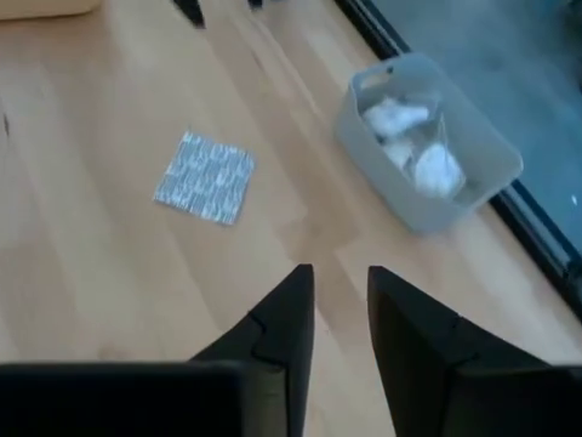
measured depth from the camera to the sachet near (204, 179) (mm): 414
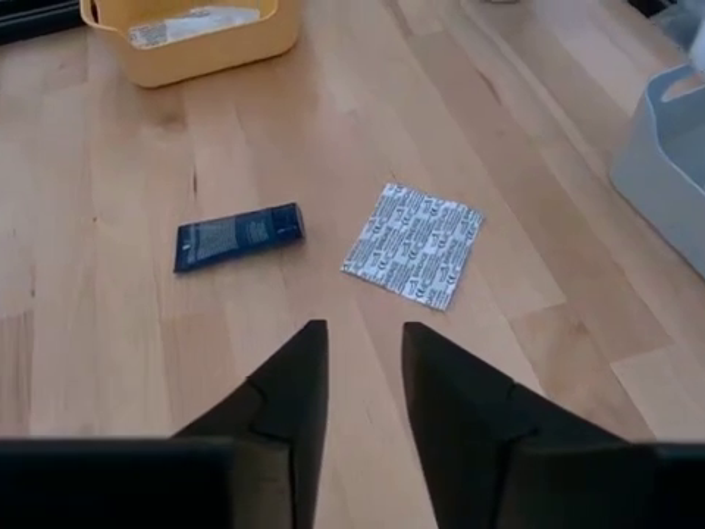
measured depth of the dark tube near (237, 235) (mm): 354
